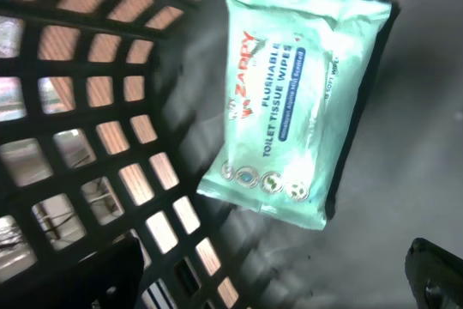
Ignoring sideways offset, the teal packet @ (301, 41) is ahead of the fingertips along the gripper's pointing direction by 77 millimeters.
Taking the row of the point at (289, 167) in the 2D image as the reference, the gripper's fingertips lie below it.
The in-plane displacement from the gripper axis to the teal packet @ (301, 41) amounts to 15 millimeters right and 62 millimeters up.
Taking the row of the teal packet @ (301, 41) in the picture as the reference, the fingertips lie below it.
